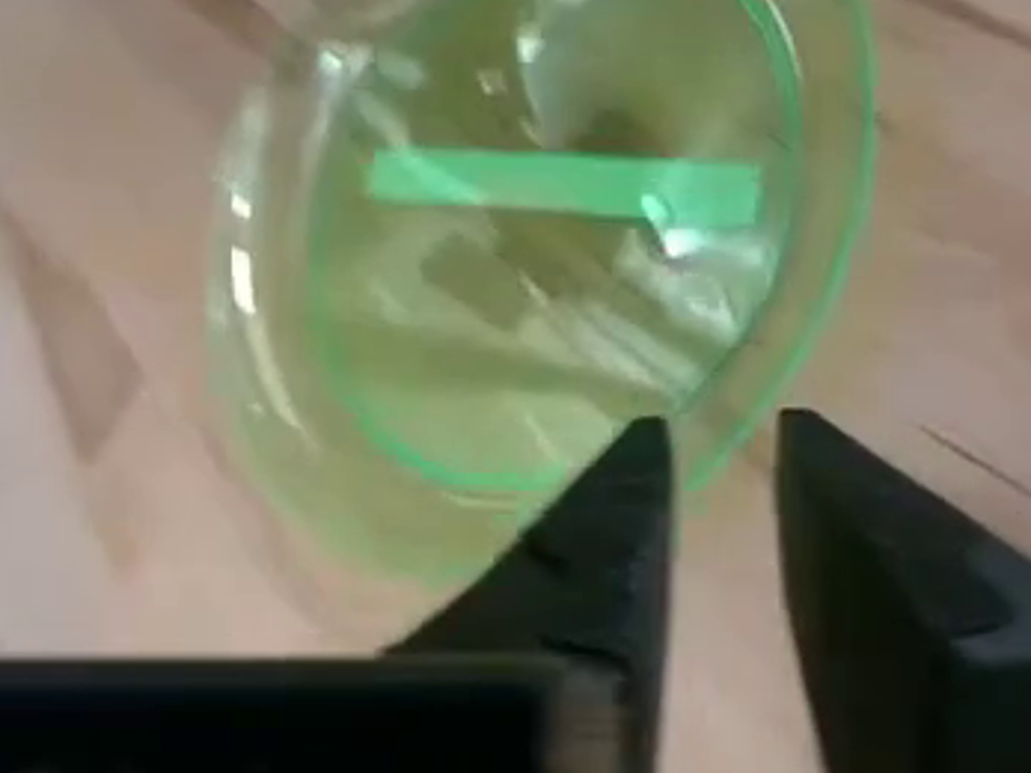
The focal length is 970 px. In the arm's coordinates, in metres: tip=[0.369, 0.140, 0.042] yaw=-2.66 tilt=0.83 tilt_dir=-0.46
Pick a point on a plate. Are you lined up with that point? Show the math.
Plate: at (551, 227)
Spot straight below the gripper: (875, 487)
Error right in the image ≈ -0.062 m
Error up in the image ≈ 0.054 m
Image right, in the arm's axes = (cos(yaw), sin(yaw)) = (cos(-2.66), sin(-2.66)) = (-0.886, -0.463)
Image up, in the arm's axes = (-sin(yaw), cos(yaw)) = (0.463, -0.886)
Move = error right × image right + error up × image up = -0.062 × (-0.886, -0.463) + 0.054 × (0.463, -0.886) = (0.080, -0.019) m
New position = tip + move = (0.369, 0.140) + (0.080, -0.019) = (0.449, 0.121) m
Distance to move = √(0.080² + (-0.019)²) = 0.082 m
Lined up (within 0.02 m)? 0.082 ≥ 0.02, so no
